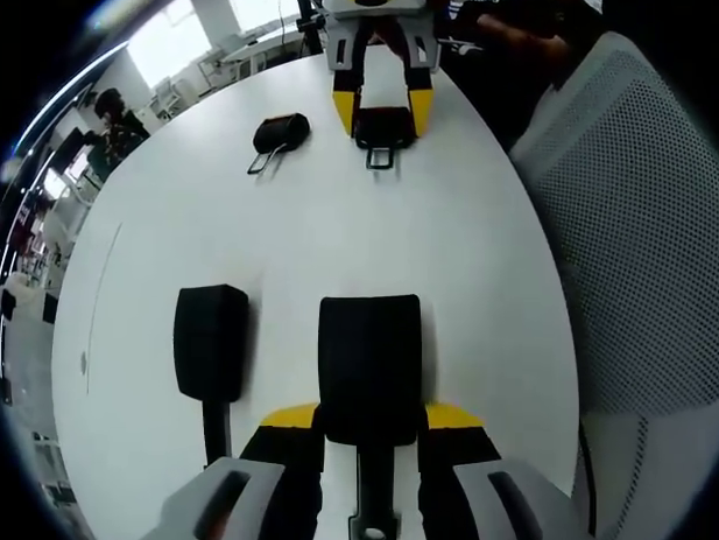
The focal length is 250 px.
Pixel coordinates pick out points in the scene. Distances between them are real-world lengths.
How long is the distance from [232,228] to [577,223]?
11.20 inches

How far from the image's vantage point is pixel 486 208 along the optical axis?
0.158 m

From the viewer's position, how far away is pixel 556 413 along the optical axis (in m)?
0.094

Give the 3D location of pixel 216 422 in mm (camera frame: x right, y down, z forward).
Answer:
(-95, 97, 118)

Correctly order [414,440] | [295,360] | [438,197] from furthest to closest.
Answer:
[438,197] → [295,360] → [414,440]

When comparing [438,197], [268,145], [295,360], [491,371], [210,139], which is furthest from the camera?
[210,139]

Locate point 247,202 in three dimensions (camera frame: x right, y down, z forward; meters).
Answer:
(-0.101, -0.062, 0.201)

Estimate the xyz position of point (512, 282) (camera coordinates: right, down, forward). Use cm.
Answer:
(9.5, 0.7, 13.4)

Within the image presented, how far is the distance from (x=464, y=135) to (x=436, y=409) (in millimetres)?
226

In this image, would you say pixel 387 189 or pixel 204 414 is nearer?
pixel 204 414

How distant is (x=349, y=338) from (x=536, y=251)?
0.138 m

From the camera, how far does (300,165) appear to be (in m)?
0.208

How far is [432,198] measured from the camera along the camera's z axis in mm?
168

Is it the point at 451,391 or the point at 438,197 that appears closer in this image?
the point at 451,391

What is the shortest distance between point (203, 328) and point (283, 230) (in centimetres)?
9.1

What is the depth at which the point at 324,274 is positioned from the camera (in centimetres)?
15.7

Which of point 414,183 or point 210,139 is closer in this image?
point 414,183

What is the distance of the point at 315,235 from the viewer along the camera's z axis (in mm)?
171

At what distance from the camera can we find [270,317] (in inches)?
5.95

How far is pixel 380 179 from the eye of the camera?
0.602 ft

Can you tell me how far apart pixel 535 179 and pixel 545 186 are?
0.014m

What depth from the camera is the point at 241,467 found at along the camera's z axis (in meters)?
0.050
